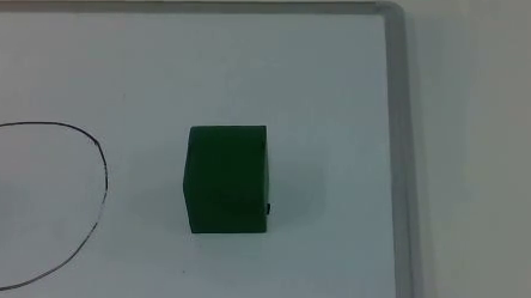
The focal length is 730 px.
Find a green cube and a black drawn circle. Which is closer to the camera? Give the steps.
Green cube: at (227, 160), depth ≈ 44.7 cm
Black drawn circle: at (32, 122), depth ≈ 54.9 cm
Depths: 44.7 < 54.9
Answer: green cube
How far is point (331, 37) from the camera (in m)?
0.60
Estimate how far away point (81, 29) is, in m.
0.62
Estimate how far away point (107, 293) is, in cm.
44.7
